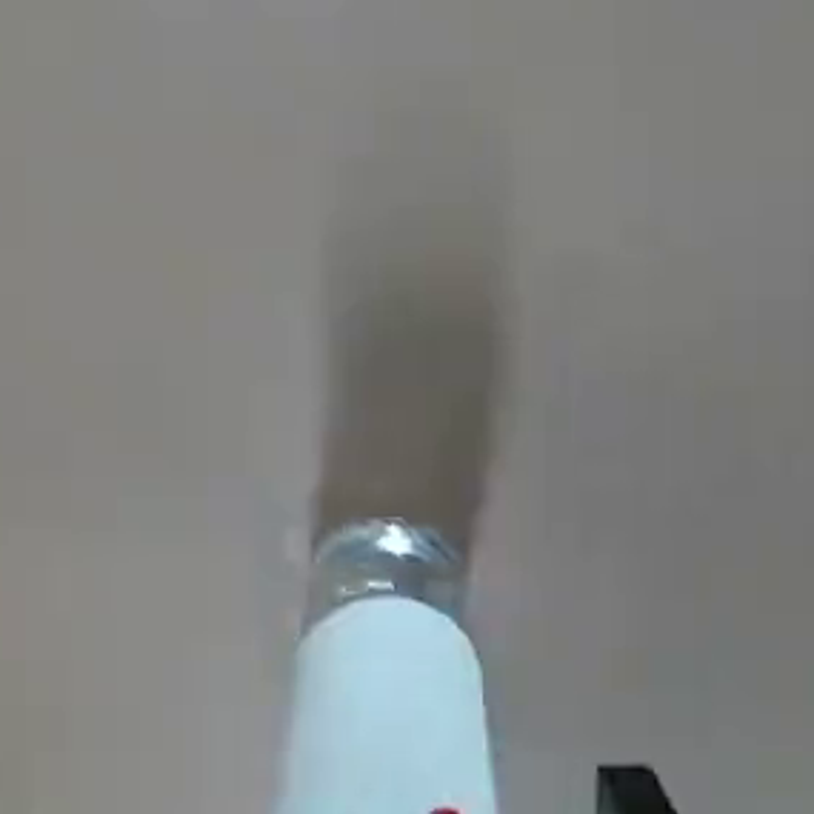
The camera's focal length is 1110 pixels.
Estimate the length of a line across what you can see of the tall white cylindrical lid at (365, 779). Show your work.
Actual size: about 5.3 cm
Edge pixels: (284, 779), (492, 779)
Apparent size = 492 - 284 = 208 px
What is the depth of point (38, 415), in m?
0.409
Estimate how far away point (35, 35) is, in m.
0.369
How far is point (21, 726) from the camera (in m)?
0.448
